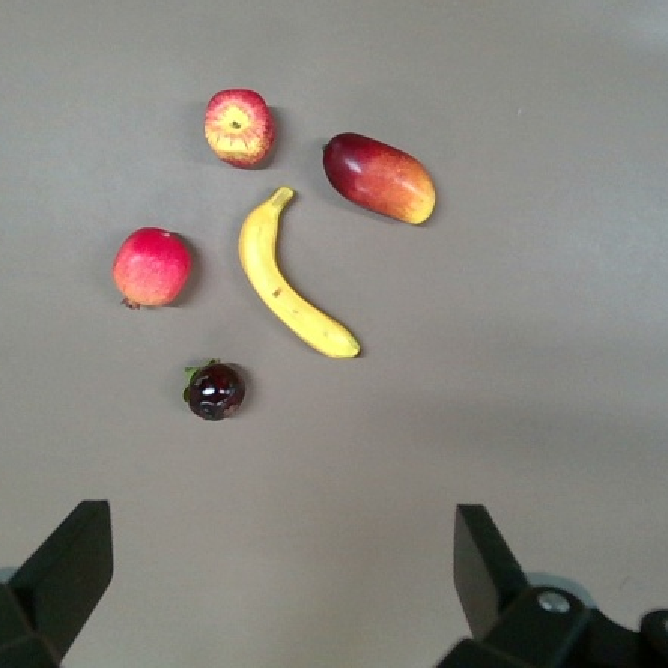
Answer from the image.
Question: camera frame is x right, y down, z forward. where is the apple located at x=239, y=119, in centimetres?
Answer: -7.5, -18.4, 55.3

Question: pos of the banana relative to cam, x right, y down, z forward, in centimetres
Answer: -1.3, 0.8, 59.8

